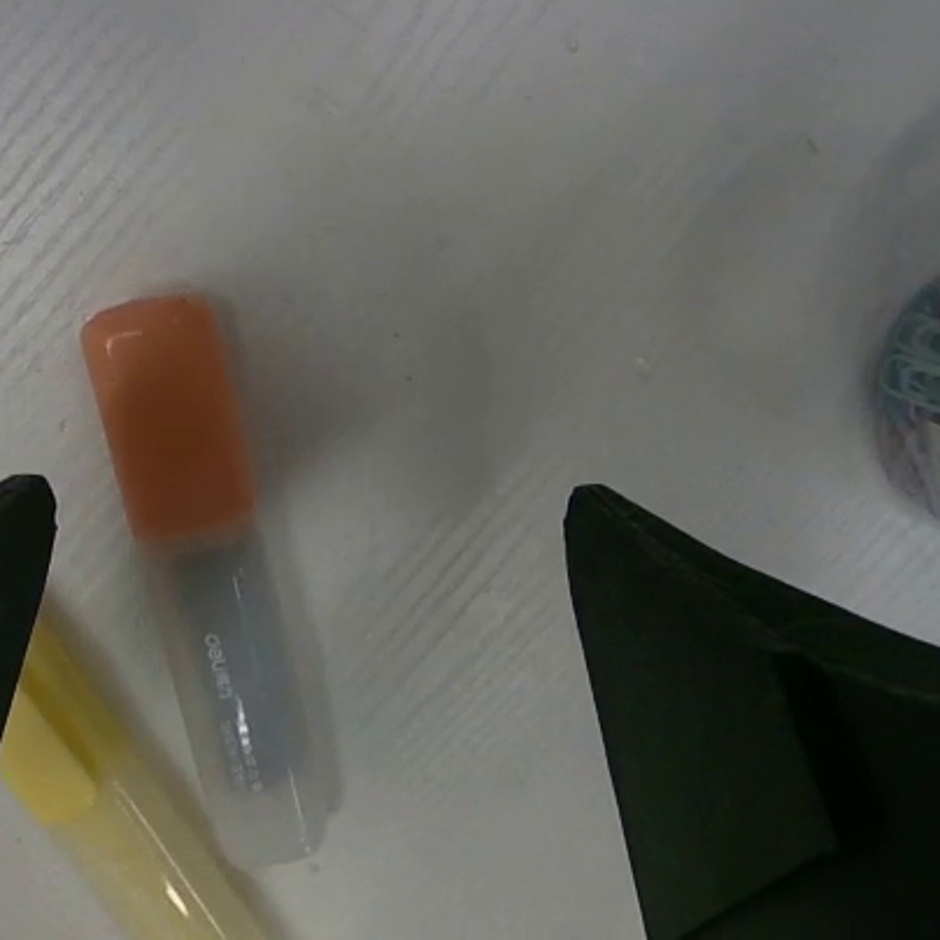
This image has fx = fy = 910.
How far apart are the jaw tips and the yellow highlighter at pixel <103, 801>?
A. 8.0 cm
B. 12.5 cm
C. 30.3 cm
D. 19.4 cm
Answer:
A
